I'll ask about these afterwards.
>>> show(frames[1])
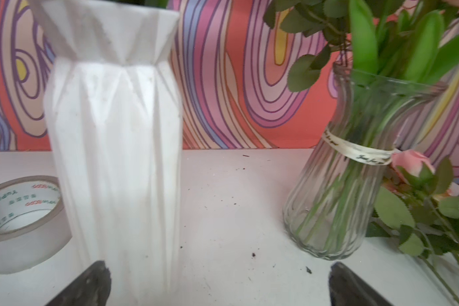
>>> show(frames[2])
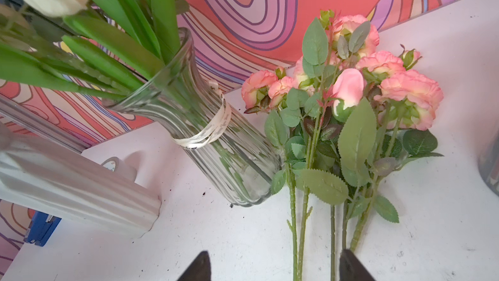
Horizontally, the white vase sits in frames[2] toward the left.
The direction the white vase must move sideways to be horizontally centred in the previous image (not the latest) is right.
